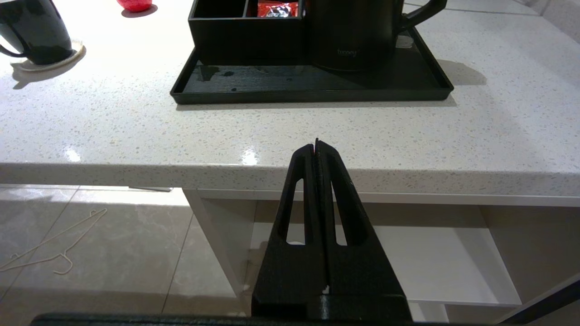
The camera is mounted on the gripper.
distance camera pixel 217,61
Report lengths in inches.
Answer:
About 17.3 in.
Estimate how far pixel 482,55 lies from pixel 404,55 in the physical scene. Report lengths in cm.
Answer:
About 12.6 cm.
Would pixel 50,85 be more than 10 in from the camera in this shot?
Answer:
Yes.
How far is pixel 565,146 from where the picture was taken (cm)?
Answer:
About 30.3 cm.
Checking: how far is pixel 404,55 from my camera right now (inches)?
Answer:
About 16.6 in.
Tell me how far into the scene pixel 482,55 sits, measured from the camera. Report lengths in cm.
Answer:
About 43.7 cm.
